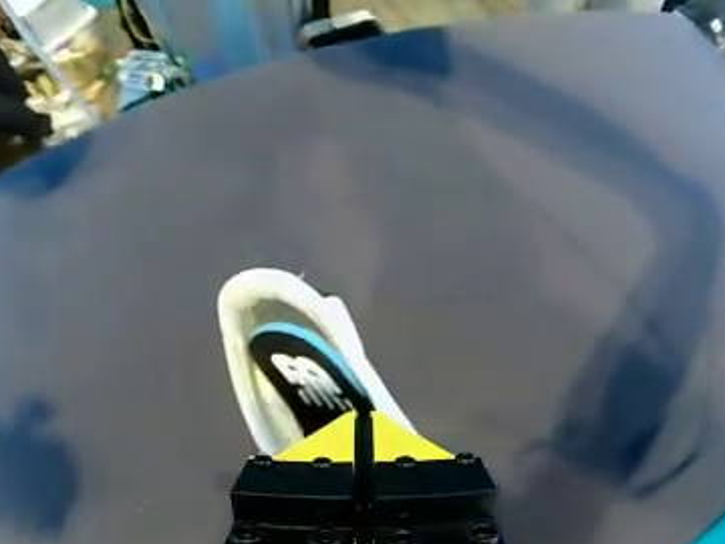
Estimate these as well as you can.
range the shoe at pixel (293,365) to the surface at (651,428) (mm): 310
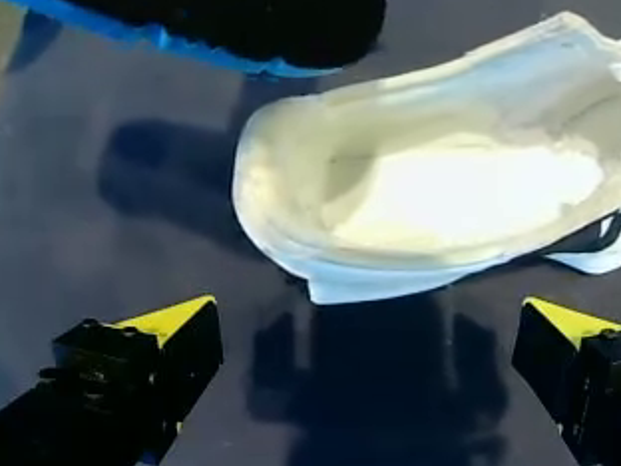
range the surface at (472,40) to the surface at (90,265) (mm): 285
